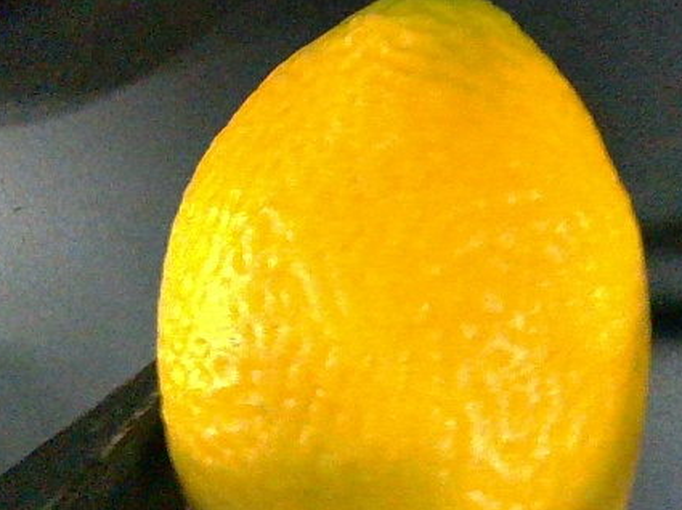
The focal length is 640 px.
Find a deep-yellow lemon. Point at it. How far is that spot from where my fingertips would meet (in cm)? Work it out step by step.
Where the fingertips would meet: pixel (482, 355), depth ≈ 10.0 cm
Deep-yellow lemon: pixel (408, 302), depth ≈ 6.3 cm
Forward = object depth − fingertip depth = 6.3 − 10.0 = -3.7 cm
Right of the fingertips ≈ -1.0 cm
Down from the fingertips ≈ -1.4 cm
Distance = √(forward² + right² + down²) = √((-3.7)² + (-1.0)² + (-1.4)²) = 4.1 cm
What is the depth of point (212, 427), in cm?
6.7
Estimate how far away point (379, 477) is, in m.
0.063
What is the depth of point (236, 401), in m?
0.065
